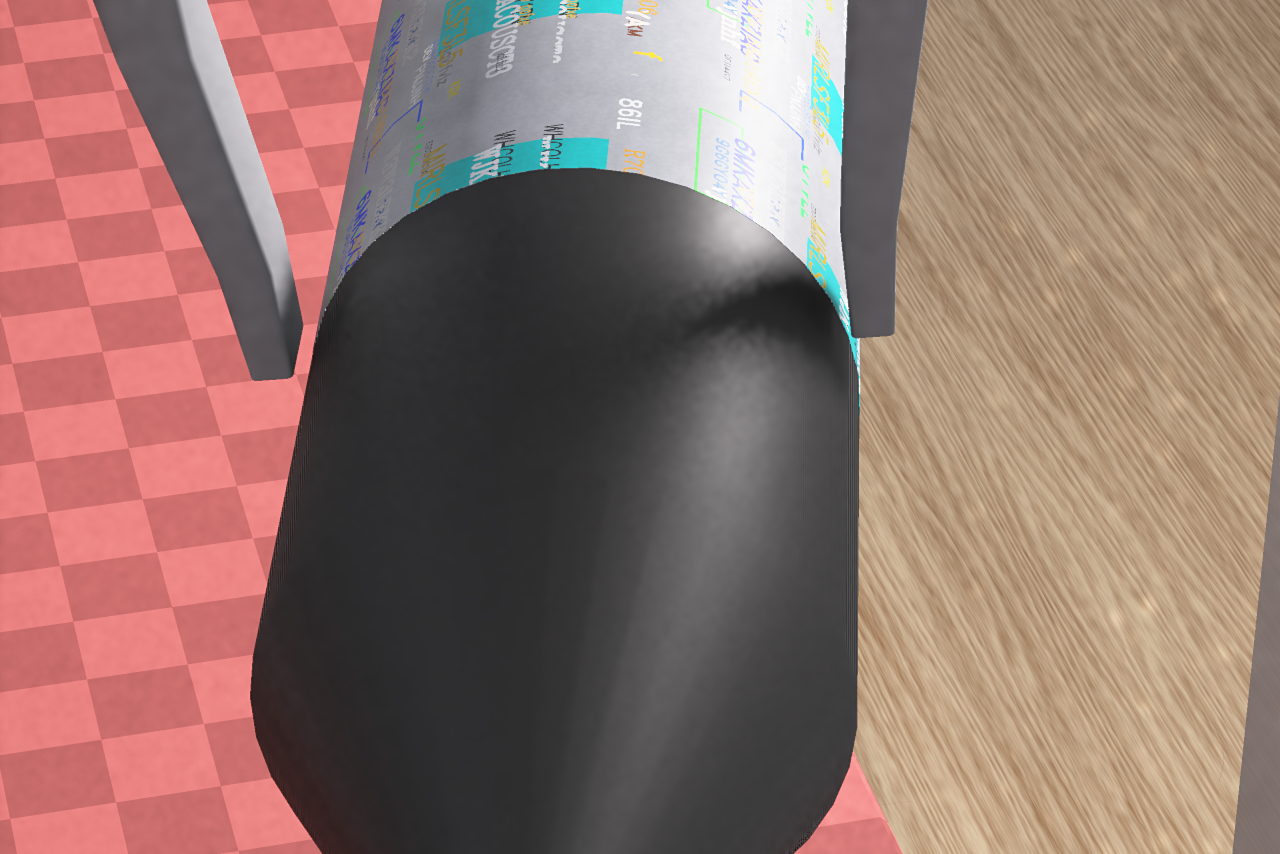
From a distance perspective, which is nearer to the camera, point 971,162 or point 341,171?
point 341,171

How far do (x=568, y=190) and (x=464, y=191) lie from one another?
0.018m

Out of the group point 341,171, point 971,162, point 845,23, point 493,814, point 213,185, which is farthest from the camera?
point 971,162

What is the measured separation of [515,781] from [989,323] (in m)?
2.090

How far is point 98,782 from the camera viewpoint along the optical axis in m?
0.974

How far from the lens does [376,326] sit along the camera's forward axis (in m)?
0.608

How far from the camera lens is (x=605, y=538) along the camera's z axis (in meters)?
0.556

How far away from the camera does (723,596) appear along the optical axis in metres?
0.560

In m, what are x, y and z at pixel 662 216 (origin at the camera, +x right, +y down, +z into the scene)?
(0.003, -0.032, 0.616)

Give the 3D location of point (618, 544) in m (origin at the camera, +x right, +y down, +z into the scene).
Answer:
(-0.003, 0.016, 0.556)

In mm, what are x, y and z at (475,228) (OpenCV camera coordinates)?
(-25, -30, 614)

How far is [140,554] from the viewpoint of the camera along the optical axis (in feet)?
3.457

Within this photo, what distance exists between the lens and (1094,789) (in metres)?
2.210

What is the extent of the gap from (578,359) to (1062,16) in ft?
7.964

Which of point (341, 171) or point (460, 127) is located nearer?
point (460, 127)

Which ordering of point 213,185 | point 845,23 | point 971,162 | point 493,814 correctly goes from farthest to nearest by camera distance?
point 971,162
point 845,23
point 213,185
point 493,814

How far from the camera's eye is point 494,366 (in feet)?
1.909

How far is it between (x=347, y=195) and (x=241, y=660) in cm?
36.4

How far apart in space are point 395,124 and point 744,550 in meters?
0.130

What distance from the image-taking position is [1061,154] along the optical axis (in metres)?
2.798

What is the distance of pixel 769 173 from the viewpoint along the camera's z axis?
0.641 m

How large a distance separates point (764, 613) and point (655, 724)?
2.6cm
